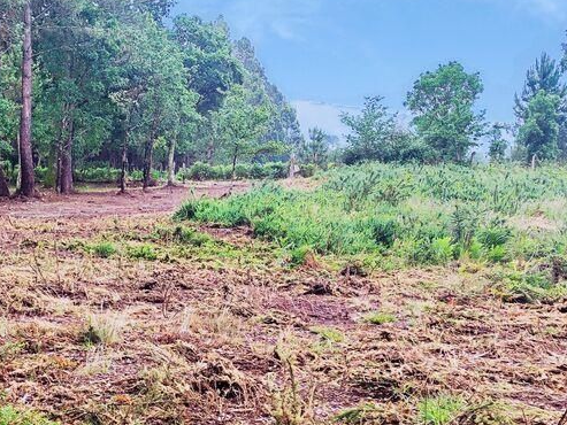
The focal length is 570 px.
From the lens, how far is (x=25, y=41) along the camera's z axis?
56.7ft

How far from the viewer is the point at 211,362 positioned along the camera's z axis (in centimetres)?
314

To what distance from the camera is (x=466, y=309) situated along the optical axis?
505cm

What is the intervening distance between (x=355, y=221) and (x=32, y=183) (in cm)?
1309

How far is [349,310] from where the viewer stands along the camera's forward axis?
4.91m

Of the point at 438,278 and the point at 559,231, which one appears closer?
the point at 438,278

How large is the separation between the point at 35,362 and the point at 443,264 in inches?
204

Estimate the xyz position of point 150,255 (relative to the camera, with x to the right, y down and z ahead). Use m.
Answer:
(-1.65, 0.53, 6.86)

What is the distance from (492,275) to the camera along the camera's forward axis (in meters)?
6.34

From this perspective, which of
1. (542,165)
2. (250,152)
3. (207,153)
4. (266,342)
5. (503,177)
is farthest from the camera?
(207,153)

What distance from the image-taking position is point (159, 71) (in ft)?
72.9

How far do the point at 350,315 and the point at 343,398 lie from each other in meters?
1.83

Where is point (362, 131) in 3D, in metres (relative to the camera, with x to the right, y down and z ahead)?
(4.85, -5.08, 37.04)

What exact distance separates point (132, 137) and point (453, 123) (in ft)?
68.1

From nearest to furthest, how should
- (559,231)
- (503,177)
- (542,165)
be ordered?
(559,231)
(503,177)
(542,165)

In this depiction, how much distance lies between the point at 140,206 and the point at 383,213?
8798mm

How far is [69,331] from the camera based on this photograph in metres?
3.60

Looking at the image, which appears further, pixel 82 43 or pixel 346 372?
pixel 82 43

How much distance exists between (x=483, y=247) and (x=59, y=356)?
589 cm

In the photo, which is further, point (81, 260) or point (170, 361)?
point (81, 260)

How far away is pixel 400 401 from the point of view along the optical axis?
114 inches

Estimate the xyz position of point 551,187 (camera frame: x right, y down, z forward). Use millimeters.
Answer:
(6445, -582, 14812)

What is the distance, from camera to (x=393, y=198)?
11.9 metres
